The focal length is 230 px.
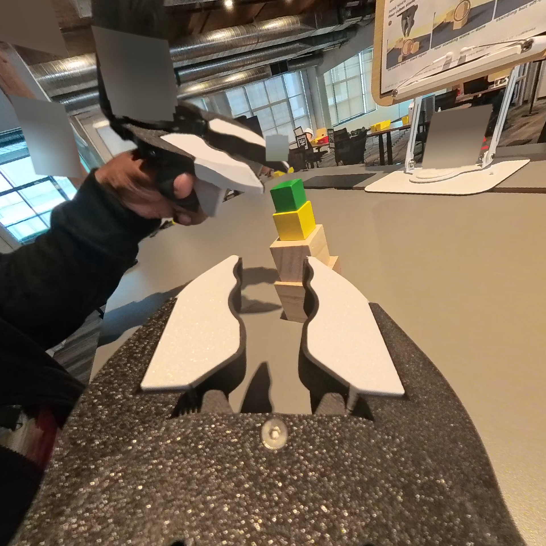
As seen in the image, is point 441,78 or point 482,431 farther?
point 441,78

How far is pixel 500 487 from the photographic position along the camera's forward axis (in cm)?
10.9

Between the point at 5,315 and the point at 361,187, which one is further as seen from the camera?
the point at 361,187

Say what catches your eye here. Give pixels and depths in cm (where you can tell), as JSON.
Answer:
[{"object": "instruction board", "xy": [443, 44], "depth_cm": 38.8}, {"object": "stand", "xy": [443, 177]}, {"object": "green cube", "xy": [288, 195], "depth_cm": 18.1}]

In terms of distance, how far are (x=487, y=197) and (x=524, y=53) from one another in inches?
7.62

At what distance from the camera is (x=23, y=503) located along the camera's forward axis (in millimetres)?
171

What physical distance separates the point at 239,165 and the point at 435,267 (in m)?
0.226

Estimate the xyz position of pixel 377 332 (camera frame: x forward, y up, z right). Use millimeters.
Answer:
(77, -20, 35)

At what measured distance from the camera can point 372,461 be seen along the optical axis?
4.5 cm

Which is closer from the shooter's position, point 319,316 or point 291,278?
point 319,316

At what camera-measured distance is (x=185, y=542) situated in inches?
1.41

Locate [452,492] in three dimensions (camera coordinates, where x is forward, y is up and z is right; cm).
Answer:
(4.1, -3.9, 3.2)

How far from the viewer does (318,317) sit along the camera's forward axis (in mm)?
83

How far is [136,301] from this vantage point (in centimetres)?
41.4

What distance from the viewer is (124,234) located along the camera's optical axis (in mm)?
270

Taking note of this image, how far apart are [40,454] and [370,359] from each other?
11.95 inches

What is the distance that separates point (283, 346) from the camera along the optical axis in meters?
0.222

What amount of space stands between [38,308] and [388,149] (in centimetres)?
537.1
